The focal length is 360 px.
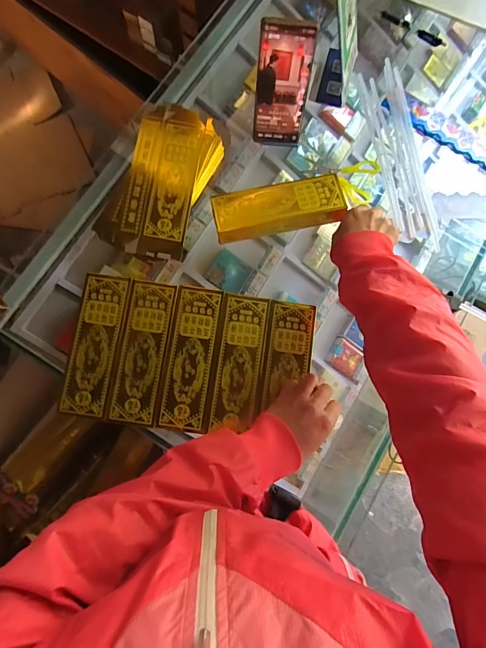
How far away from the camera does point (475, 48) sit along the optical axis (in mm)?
793

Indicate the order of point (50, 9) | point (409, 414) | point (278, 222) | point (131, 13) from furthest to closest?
point (50, 9)
point (131, 13)
point (278, 222)
point (409, 414)

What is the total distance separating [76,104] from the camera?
1527 millimetres

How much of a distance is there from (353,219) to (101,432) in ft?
2.60

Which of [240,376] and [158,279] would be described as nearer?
[240,376]

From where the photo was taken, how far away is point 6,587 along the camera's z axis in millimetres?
251

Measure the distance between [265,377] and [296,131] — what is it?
38.8cm

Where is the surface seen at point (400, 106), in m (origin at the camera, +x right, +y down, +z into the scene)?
(0.260, -0.358, 0.587)

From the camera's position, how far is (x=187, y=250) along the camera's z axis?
60.9 centimetres

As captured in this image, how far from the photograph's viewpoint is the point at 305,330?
49.2 cm

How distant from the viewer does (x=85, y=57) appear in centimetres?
130.4

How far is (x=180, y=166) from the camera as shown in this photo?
0.54 meters

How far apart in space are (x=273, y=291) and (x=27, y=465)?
0.74 meters

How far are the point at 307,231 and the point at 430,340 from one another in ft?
1.40

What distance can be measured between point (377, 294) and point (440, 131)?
0.41m

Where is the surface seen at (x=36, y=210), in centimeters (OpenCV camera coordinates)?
(-88.4, -48.6, 152.1)

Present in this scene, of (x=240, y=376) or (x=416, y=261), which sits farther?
(x=416, y=261)

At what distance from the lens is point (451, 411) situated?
0.27 meters

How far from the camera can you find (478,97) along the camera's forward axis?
0.83 metres

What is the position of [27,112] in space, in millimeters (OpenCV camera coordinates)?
(-934, -915, 1540)

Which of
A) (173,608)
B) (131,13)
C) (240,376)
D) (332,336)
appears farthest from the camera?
(131,13)

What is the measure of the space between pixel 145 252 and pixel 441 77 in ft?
2.52
